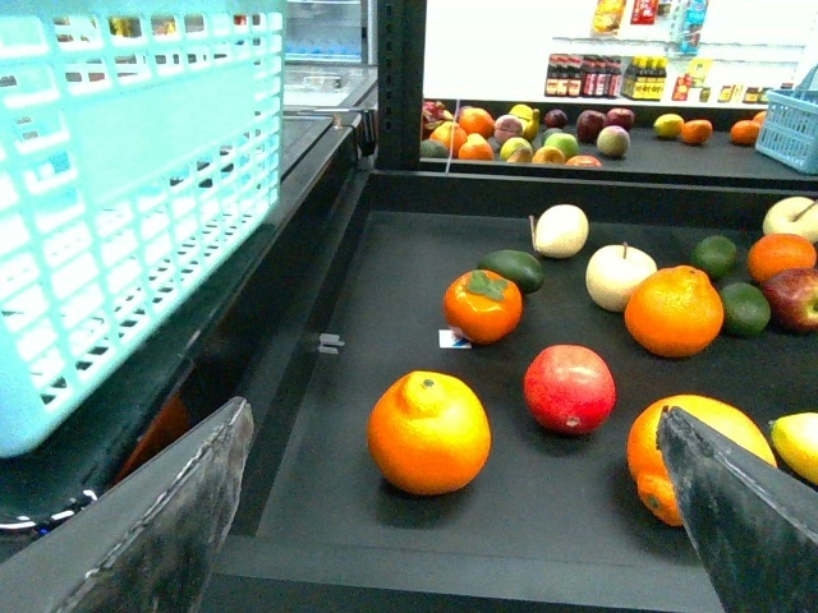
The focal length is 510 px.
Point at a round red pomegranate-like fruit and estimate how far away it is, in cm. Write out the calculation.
Position in the image: (571, 387)
Endpoints: (523, 389), (616, 389)
Span in the image = 616 − 523 = 93 px
Physical span ≈ 8.5 cm
Distance from the camera = focal length × physical span / span in the image = 510 × 8.5 / 93 = 46.6 cm
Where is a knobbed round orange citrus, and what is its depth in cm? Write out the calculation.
Position in the image: (428, 433)
Endpoints: (367, 432), (490, 432)
Span in the image = 490 − 367 = 123 px
Physical span ≈ 10.0 cm
Distance from the camera = focal length × physical span / span in the image = 510 × 10.0 / 123 = 41.5 cm
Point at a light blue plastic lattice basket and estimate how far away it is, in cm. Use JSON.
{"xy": [129, 192], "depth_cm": 24.5}
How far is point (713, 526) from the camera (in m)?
0.09
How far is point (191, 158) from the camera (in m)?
0.30
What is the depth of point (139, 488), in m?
0.07
